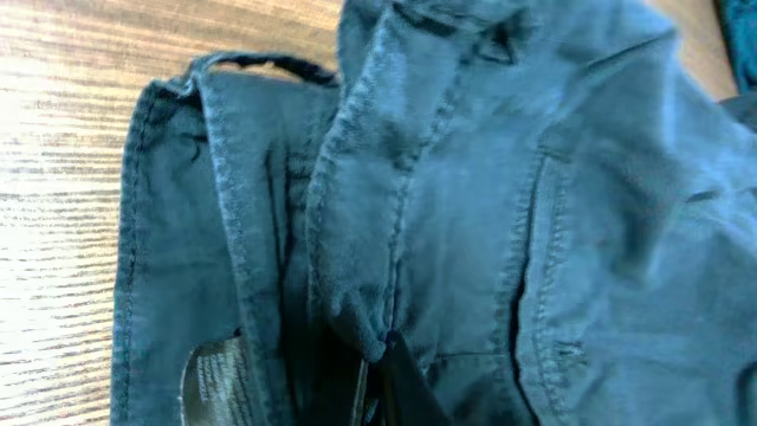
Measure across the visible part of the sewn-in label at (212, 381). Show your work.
Real span ≈ 1.6 cm
Edges: (181, 381), (247, 381)
Apparent span = 247 - 181 = 66 px
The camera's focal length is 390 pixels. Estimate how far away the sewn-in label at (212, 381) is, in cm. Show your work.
Distance from the camera = focal length * real span / apparent span = 390 * 1.6 / 66 = 9.5 cm
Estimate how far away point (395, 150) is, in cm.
13.5
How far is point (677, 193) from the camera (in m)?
0.183
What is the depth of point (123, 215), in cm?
9.9
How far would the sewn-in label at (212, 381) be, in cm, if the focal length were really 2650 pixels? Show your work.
Distance from the camera = focal length * real span / apparent span = 2650 * 1.6 / 66 = 64.2 cm
